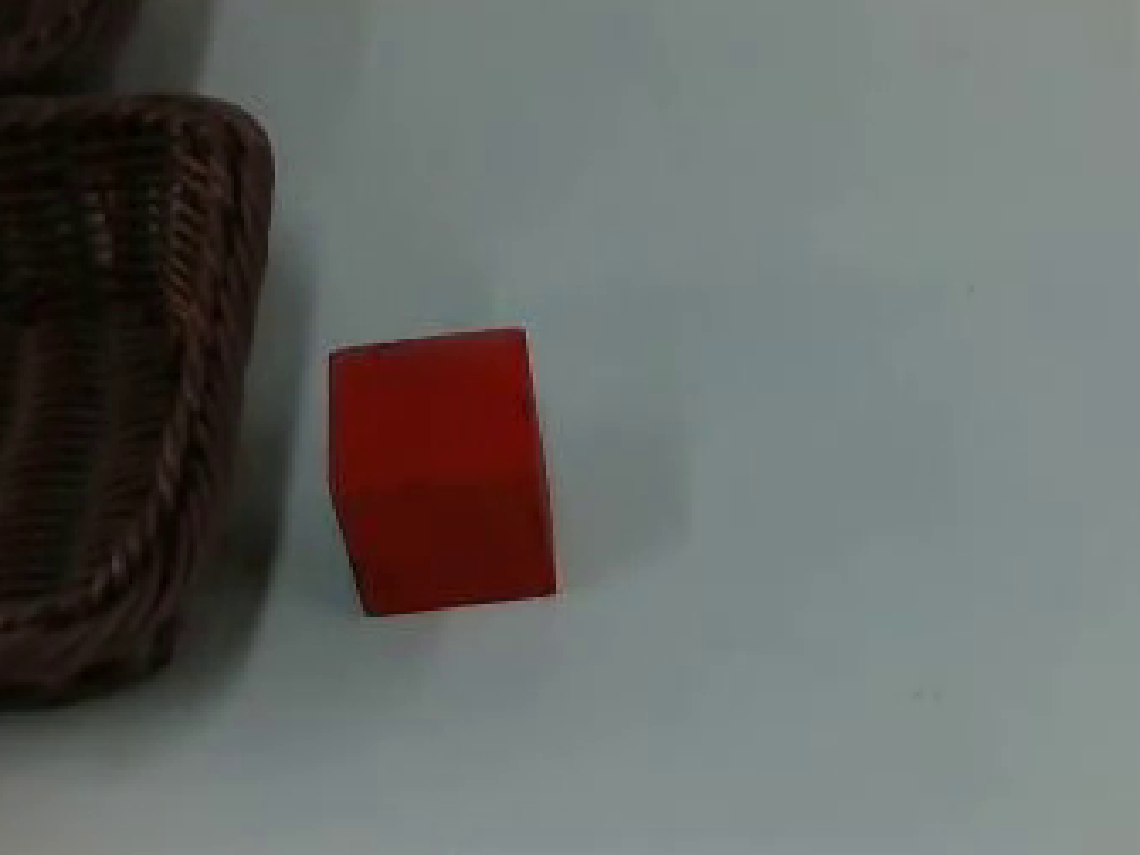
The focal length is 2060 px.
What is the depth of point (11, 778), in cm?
49.3
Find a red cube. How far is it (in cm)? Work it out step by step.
Location: (435, 449)
Endpoints: (421, 342), (454, 605)
Size in pixels = sqrt((454 - 421)^2 + (605 - 342)^2) = 265 px
Real size: about 6.5 cm
Distance from the camera = focal length * real size / size in pixels = 2060 * 6.5 / 265 = 50.5 cm
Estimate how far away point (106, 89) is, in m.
0.646
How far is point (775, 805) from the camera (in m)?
0.475
